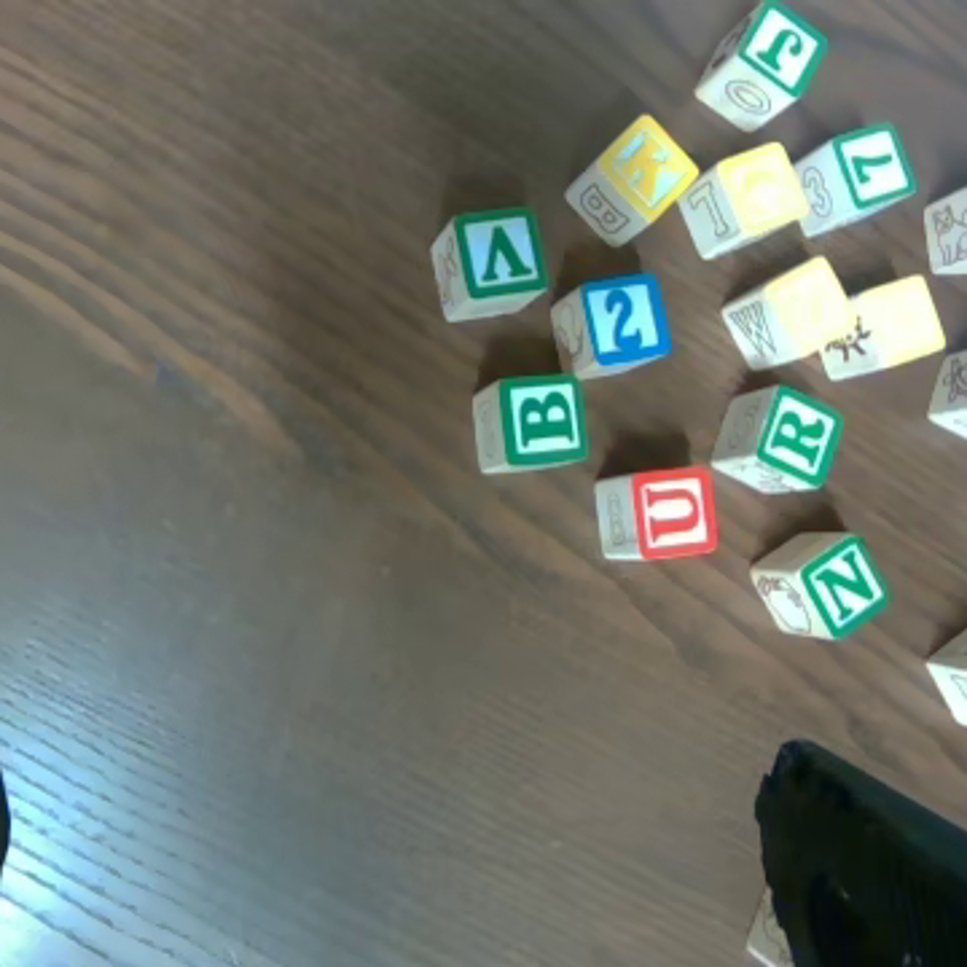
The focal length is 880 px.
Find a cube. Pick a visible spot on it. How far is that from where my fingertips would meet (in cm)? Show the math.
Where the fingertips would meet: pixel (369, 793), depth ≈ 9.5 cm
Cube: pixel (487, 251), depth ≈ 29.8 cm
Forward = object depth - fingertip depth = 29.8 - 9.5 = 20.3 cm
Right of the fingertips ≈ 3.8 cm
Down from the fingertips ≈ -11.4 cm
Straight-line distance = √(forward² + right² + down²) = √(20.3² + 3.8² + (-11.4)²) = 23.6 cm
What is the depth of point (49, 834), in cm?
28.8
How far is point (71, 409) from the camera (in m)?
0.30
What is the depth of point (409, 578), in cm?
31.6
